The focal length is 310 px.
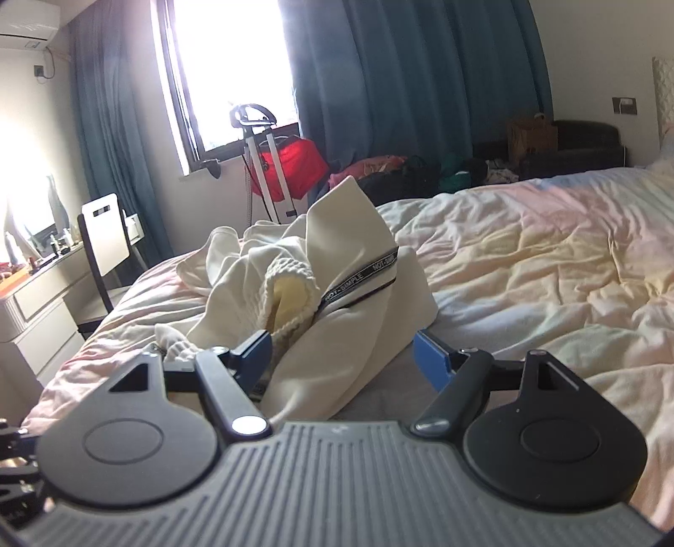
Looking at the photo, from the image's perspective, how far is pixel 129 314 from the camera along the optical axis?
1.724 ft

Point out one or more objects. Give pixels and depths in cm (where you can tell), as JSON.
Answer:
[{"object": "white chair", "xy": [105, 240], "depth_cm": 119.5}, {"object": "sweatshirt", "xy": [337, 295]}, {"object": "desk", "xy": [34, 303]}, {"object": "stand", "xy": [278, 168], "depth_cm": 134.9}]

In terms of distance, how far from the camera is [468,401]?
65 mm

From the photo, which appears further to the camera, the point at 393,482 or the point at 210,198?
the point at 210,198

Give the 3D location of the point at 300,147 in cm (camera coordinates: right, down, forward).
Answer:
(-19.3, -52.4, 135.4)

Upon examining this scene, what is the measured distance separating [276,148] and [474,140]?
1080 mm

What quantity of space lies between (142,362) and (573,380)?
12.3cm

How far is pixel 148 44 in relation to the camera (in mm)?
1353

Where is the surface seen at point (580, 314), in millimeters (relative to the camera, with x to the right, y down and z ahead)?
(271, 60, 279)

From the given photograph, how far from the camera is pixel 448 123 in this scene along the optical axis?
1.536m

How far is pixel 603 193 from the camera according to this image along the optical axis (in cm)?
55.3

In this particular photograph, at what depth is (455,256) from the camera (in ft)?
1.643

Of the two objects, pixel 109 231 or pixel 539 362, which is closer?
pixel 539 362

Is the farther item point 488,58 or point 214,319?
point 488,58

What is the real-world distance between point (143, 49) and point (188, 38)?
0.315 meters

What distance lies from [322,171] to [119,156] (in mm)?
1346

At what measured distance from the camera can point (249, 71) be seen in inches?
62.00

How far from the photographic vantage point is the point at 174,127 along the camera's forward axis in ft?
5.336
